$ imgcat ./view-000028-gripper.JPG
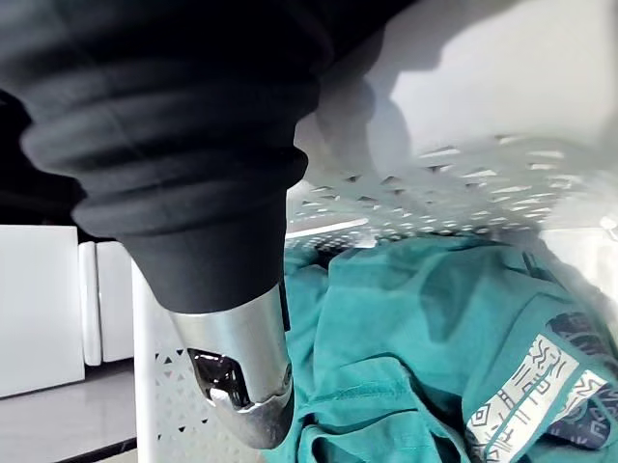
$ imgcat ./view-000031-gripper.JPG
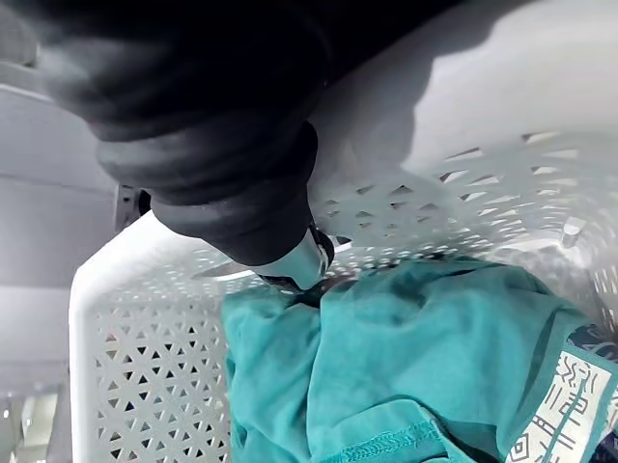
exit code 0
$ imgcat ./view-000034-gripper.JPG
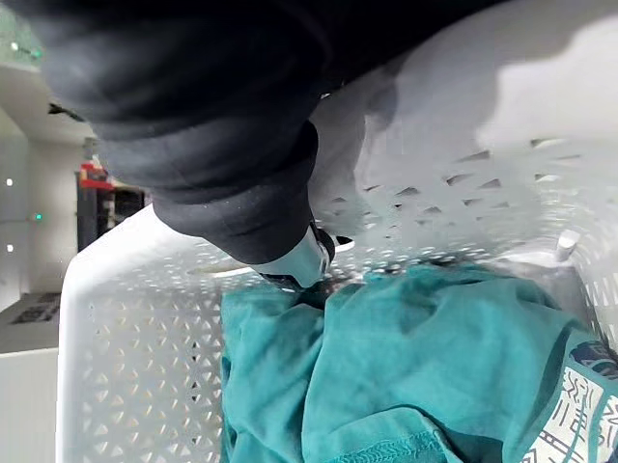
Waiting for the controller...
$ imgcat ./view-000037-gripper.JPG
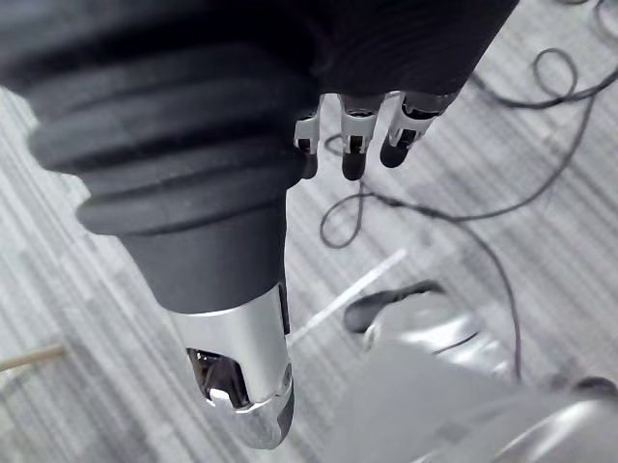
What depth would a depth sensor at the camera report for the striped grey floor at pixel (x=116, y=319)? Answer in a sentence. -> From the viewpoint of this photo, the striped grey floor at pixel (x=116, y=319) is 701 mm away.
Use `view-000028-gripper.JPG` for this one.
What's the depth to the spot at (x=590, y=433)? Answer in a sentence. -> In camera coordinates, the spot at (x=590, y=433) has a depth of 128 mm.
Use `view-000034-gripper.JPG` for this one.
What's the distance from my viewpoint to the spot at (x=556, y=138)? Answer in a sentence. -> The z-distance from the camera to the spot at (x=556, y=138) is 67 mm.
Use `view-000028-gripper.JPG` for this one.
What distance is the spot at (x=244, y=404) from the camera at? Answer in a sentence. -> The spot at (x=244, y=404) has a depth from the camera of 77 mm.
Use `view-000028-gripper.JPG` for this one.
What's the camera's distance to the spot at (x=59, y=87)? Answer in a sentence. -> The camera is separated from the spot at (x=59, y=87) by 39 mm.
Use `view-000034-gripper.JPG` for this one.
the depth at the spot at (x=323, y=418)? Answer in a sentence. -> The camera is separated from the spot at (x=323, y=418) by 164 mm.
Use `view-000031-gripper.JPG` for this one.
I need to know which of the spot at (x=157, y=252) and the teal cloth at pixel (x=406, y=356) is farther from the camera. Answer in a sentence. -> Of the spot at (x=157, y=252) and the teal cloth at pixel (x=406, y=356), the one farther from the camera is the teal cloth at pixel (x=406, y=356).
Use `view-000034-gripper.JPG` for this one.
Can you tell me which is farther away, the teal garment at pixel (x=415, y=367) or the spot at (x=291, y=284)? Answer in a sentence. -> Comparing the teal garment at pixel (x=415, y=367) with the spot at (x=291, y=284), the object at greater depth is the teal garment at pixel (x=415, y=367).
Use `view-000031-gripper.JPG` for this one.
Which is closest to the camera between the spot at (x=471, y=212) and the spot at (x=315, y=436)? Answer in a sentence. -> In the comparison between the spot at (x=471, y=212) and the spot at (x=315, y=436), the closer to the camera is the spot at (x=471, y=212).
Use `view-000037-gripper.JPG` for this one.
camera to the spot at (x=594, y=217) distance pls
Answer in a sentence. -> The distance between the lens and the spot at (x=594, y=217) is 499 mm.
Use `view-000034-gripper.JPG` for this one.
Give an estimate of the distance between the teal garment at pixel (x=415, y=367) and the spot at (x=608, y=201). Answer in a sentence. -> The actual distance between the teal garment at pixel (x=415, y=367) and the spot at (x=608, y=201) is close to 104 mm.
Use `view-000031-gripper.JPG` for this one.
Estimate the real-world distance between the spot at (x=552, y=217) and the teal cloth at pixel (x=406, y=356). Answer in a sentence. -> The vector from the spot at (x=552, y=217) to the teal cloth at pixel (x=406, y=356) has a length of 90 mm.
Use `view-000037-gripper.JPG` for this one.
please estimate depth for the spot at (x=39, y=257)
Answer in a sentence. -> Measured from the camera, the spot at (x=39, y=257) is 775 mm away.
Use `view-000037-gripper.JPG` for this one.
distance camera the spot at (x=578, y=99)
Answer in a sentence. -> Relative to the camera, the spot at (x=578, y=99) sits at a depth of 520 mm.
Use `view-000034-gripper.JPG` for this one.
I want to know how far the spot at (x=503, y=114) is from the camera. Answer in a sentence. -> Measured from the camera, the spot at (x=503, y=114) is 62 mm away.
